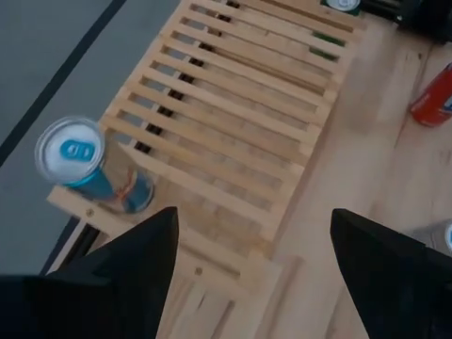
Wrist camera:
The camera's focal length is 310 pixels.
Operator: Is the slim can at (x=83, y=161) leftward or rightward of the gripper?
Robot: Left, no doubt.
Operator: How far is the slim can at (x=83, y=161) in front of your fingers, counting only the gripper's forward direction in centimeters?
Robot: 11.0 cm in the pointing direction.
